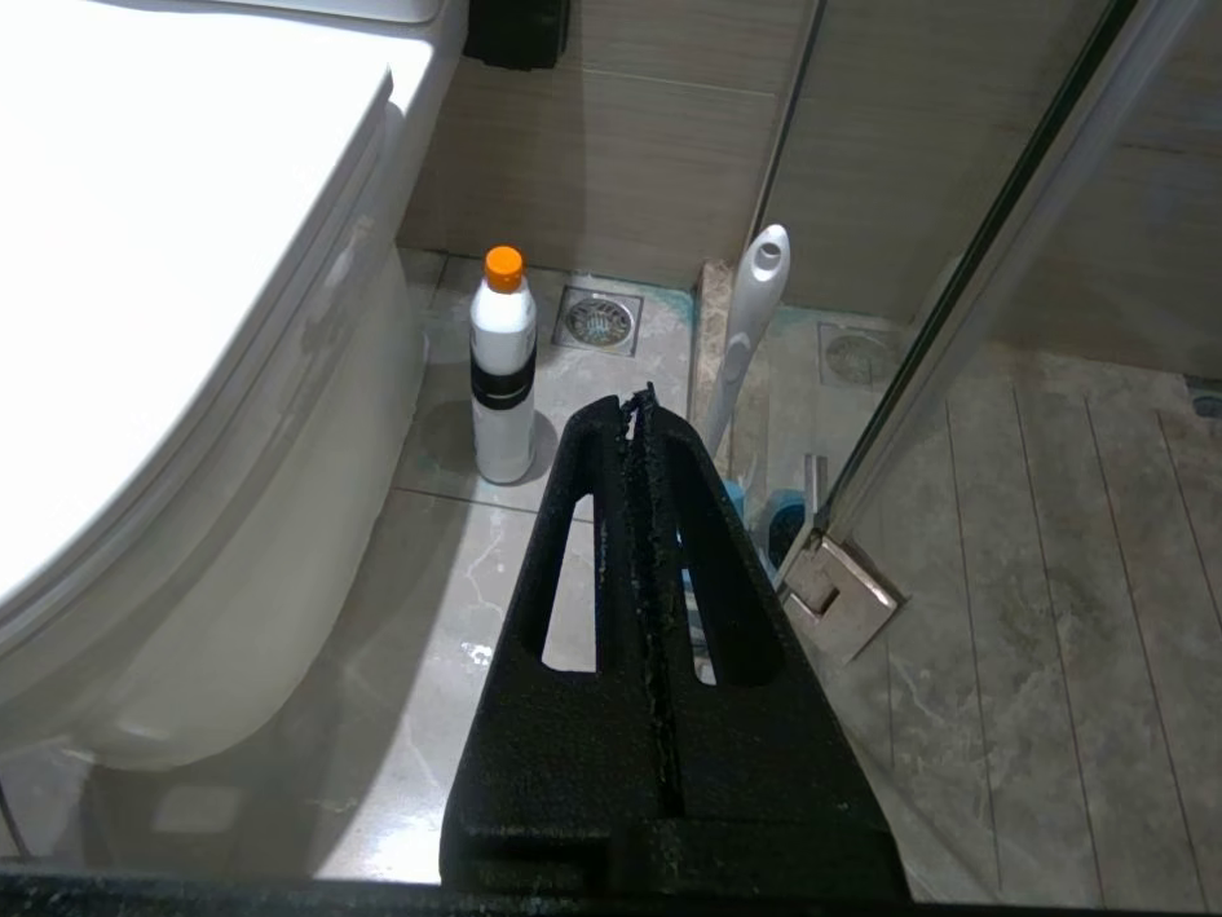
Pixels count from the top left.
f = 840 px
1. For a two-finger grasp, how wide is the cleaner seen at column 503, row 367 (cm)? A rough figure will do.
6 cm.
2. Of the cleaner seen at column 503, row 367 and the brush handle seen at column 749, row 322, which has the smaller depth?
The brush handle.
